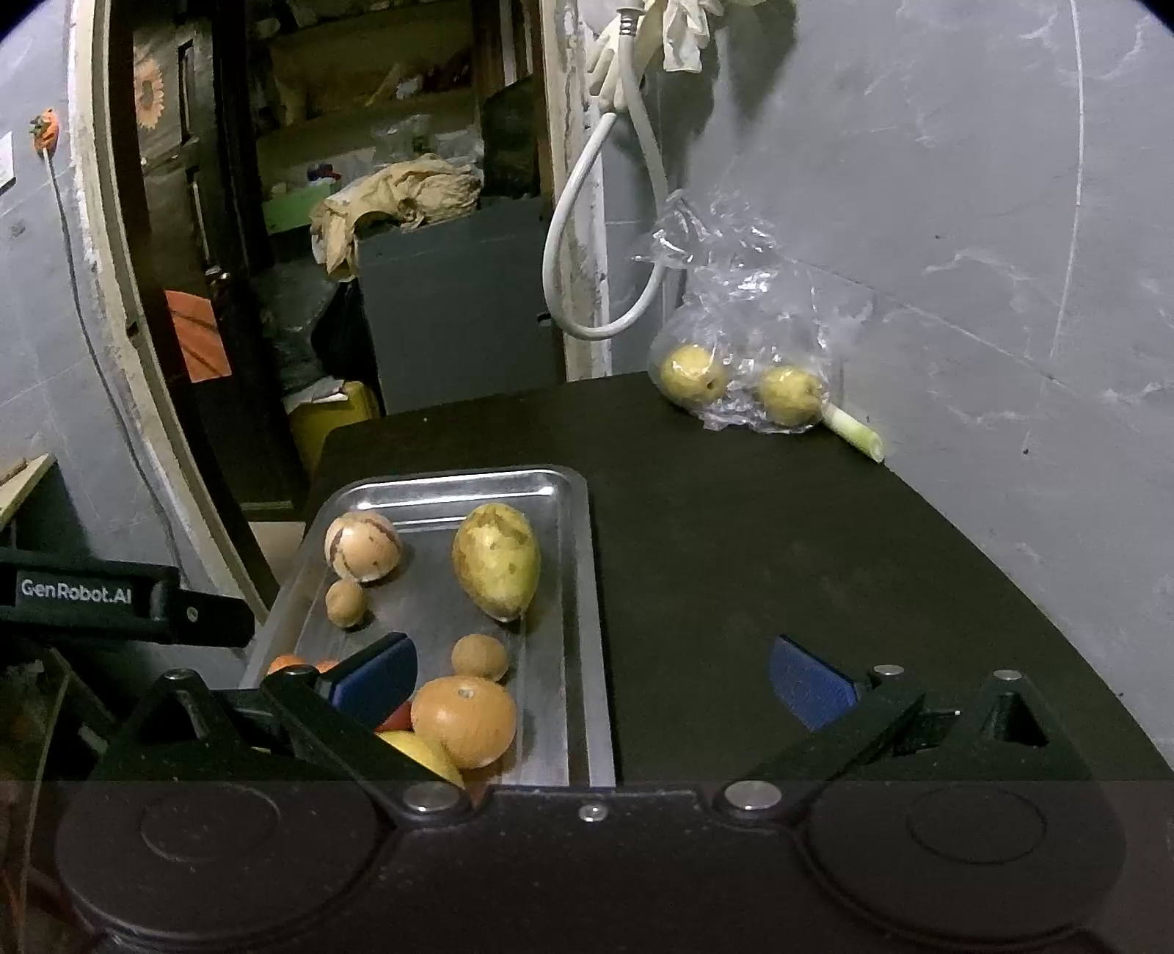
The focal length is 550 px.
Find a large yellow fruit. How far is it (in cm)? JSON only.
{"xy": [495, 548], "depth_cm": 30.1}
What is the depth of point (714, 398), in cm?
49.6
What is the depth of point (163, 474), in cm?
71.6
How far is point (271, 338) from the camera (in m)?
1.437
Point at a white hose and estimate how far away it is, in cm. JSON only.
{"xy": [593, 332], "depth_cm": 72.2}
